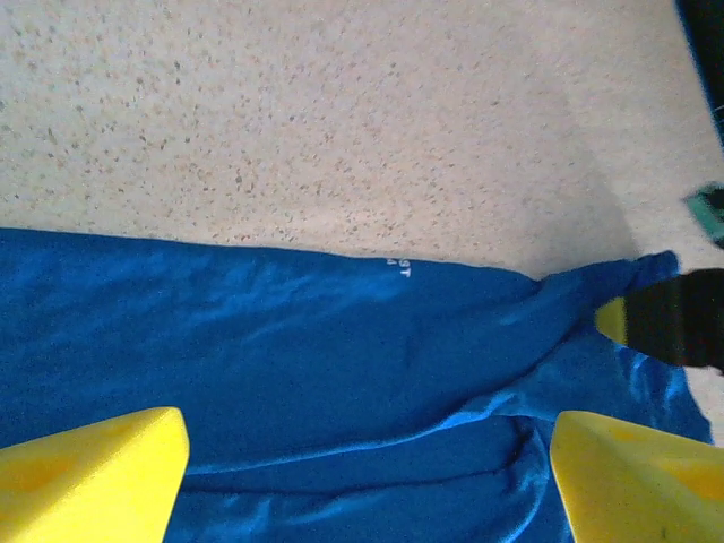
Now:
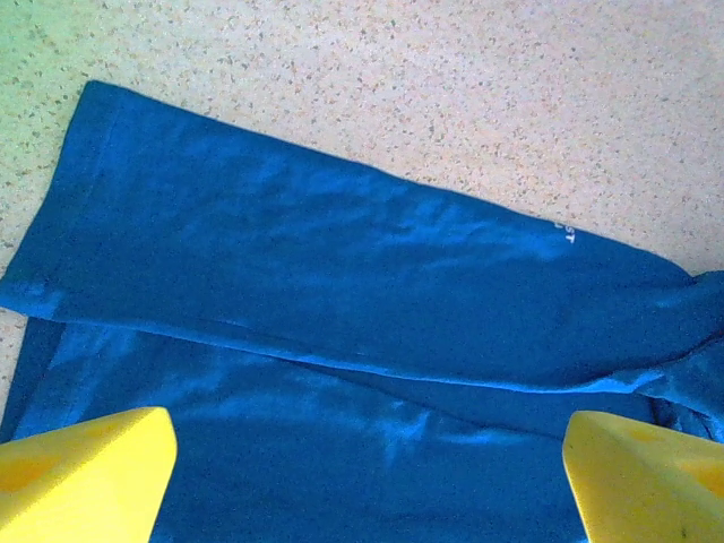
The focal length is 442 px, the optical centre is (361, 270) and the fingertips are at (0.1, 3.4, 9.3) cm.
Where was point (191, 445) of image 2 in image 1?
out of view
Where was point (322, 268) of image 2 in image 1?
[117, 371]
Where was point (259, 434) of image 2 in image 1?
out of view
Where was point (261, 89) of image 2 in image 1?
[11, 171]
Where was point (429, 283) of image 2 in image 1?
[252, 357]
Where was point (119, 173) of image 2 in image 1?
out of view
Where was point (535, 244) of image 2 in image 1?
[368, 287]
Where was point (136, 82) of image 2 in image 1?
out of view
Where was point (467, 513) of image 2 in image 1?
out of view
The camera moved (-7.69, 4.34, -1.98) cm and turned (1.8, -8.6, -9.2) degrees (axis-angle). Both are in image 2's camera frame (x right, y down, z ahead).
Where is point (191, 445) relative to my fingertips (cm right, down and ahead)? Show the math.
In image 1: out of view, so can't triangulate
Estimated depth ≈ 22.9 cm
Right of the camera = (x - centre x) * depth / focal length = (191 - 361) * 22.9 / 442 = -8.8 cm
Down from the camera = (y - centre y) * depth / focal length = (445 - 270) * 22.9 / 442 = 9.1 cm
From the fingertips = (right, down, depth) - fingertips = (-8.8, 9.1, 22.9) - (0.1, 3.4, 9.3) = (-8.9, 5.7, 13.6) cm
Between the fingers? no
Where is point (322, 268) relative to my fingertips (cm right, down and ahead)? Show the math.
In image 1: (117, 371)
Lens distortion: small
Without the rotation = (117, 371) rotated by (-1.8, 8.6, 9.2) degrees = (183, 345)
Disparity in x = 183 - 322 = -139 px
Pixels from centre = 183 - 361 = -178 px
Depth = (focal length * move right - pixels from centre * move ahead) / disparity = (442 * (-7.69) - (-178) * (-1.98)) / (-139) = (-3398.98 - 352.44) / (-139) = -3751.42 / (-139) = 27.0 cm
Right of the camera = (x - centre x) * depth / focal length = (322 - 361) * 27.0 / 442 = -2.4 cm
Down from the camera = (y - centre y) * depth / focal length = (268 - 270) * 27.0 / 442 = -0.1 cm
From the fingertips = (right, down, depth) - fingertips = (-2.4, -0.1, 27.0) - (0.1, 3.4, 9.3) = (-2.5, -3.5, 17.7) cm
Between the fingers? no
